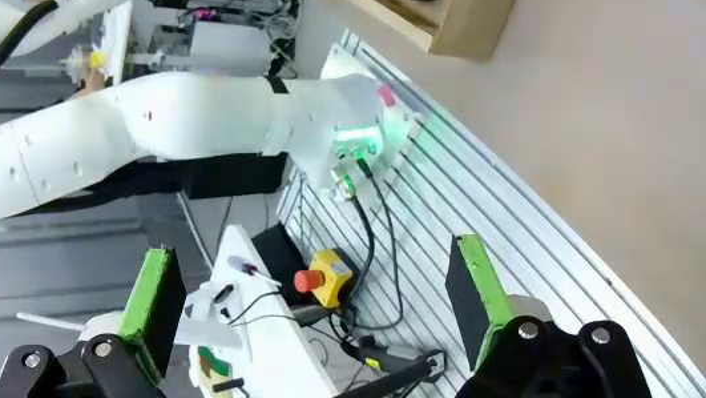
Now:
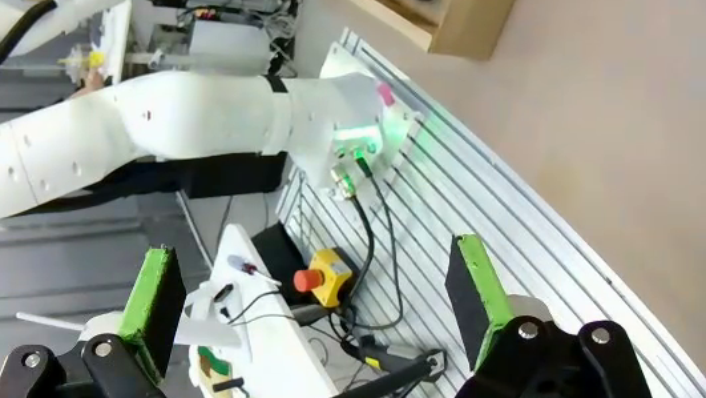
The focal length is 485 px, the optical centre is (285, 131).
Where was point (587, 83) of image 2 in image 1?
[575, 83]
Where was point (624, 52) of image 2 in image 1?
[616, 55]
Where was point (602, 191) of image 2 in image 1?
[587, 191]
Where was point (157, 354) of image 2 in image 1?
on the gripper
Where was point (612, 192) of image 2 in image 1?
[596, 193]
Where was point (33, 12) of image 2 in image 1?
on the gripper
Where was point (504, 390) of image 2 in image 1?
on the gripper
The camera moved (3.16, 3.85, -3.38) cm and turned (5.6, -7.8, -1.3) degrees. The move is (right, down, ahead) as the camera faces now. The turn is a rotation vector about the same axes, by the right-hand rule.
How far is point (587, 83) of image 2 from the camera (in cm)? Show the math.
In image 1: (575, 83)
Lens distortion: too large to triangulate
Estimated depth ≈ 34.3 cm
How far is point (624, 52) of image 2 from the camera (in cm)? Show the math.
In image 1: (616, 55)
Lens distortion: too large to triangulate
Estimated depth ≈ 31.2 cm
